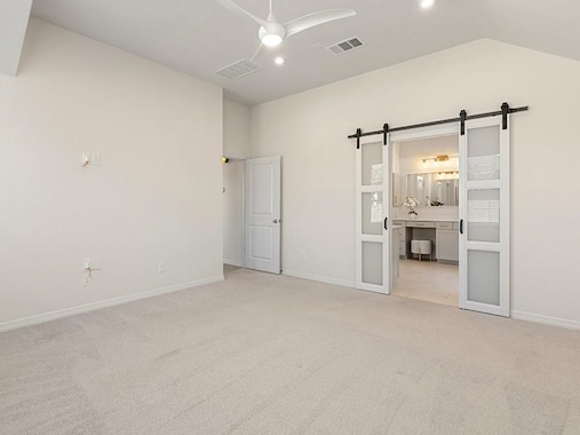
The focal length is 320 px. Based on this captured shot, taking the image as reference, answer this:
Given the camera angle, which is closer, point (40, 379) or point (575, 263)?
point (40, 379)

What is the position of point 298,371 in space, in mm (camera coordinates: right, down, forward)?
(52, 1151, 2433)

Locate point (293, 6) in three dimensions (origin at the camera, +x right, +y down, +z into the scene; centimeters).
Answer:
(3, -205, 308)

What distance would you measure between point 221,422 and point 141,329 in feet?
5.76

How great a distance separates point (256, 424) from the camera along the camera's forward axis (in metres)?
1.84

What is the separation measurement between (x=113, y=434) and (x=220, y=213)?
3840mm

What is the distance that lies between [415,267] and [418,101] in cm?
364

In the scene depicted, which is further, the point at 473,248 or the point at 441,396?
the point at 473,248

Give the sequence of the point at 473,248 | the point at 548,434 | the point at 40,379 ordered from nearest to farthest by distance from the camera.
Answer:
the point at 548,434 → the point at 40,379 → the point at 473,248

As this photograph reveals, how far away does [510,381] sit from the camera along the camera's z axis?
2.40m

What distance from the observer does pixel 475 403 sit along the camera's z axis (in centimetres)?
212

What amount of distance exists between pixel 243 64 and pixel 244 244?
11.2ft

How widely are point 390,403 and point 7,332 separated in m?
3.57

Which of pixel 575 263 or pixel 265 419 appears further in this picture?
pixel 575 263

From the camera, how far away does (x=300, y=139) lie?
18.5 feet

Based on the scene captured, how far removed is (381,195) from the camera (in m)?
4.76

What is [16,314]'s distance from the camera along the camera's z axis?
3.14 meters

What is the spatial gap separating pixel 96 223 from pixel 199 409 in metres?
2.80

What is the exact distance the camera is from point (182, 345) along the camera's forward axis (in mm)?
2827

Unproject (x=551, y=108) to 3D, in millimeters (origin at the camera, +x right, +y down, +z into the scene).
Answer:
(2754, -1160, 3568)

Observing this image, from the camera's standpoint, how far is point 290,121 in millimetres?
5753

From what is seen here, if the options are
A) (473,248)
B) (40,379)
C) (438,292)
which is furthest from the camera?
(438,292)

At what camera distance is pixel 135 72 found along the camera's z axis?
4.09m
